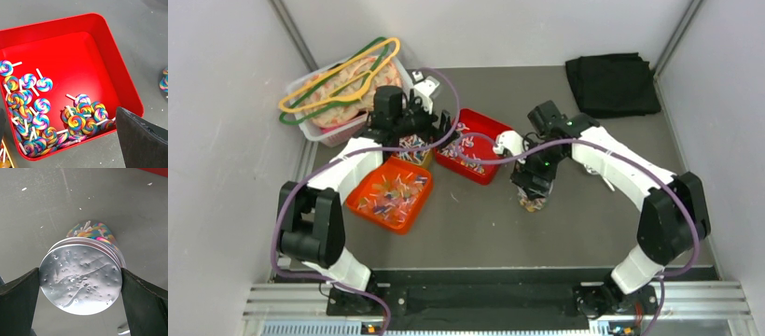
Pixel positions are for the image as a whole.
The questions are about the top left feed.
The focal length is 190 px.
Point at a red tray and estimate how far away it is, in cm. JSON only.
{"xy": [51, 44], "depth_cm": 33.5}
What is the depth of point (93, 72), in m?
0.33
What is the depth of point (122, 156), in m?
0.31
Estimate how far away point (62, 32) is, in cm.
33.1
